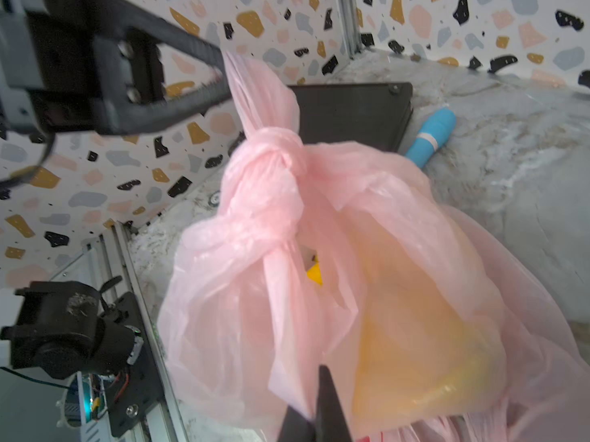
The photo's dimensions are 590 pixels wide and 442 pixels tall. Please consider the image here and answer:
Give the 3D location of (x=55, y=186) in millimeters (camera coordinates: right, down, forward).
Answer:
(-452, -60, 552)

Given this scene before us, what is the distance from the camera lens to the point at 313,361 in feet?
0.282

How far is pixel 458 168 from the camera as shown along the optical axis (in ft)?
1.294

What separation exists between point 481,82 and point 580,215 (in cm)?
29.8

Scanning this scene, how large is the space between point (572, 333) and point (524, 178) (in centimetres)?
19.4

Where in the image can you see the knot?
(272, 162)

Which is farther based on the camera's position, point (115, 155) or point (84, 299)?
point (115, 155)

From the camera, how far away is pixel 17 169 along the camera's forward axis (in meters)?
0.512

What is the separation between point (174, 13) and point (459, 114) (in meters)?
0.544

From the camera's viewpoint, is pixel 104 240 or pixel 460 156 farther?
pixel 104 240

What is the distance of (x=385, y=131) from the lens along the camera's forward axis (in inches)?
16.12

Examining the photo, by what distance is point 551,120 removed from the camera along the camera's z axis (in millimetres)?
383

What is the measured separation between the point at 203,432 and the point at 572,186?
1.753 ft

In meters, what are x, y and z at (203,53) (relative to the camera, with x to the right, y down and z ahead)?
(-0.053, -0.091, 0.165)

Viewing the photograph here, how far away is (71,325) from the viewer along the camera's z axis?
324 millimetres

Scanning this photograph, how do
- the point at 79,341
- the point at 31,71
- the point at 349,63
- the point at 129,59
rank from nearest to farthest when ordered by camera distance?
the point at 31,71 < the point at 129,59 < the point at 79,341 < the point at 349,63

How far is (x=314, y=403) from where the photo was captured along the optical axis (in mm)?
74

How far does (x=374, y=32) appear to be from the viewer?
676 mm
